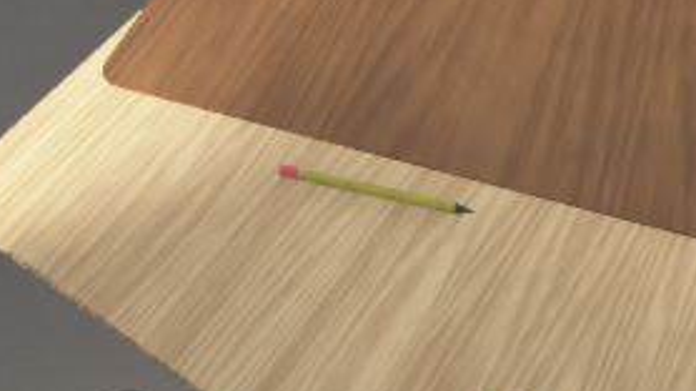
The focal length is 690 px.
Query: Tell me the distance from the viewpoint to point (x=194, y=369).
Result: ~37.8 centimetres
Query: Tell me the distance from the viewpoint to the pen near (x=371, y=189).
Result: ~41.6 centimetres
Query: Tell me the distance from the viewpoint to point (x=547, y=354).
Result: ~35.9 centimetres
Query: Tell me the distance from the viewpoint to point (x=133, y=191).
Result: ~44.4 centimetres
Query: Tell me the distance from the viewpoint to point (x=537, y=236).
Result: ~39.5 centimetres
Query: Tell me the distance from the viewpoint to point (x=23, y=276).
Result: ~117.0 centimetres
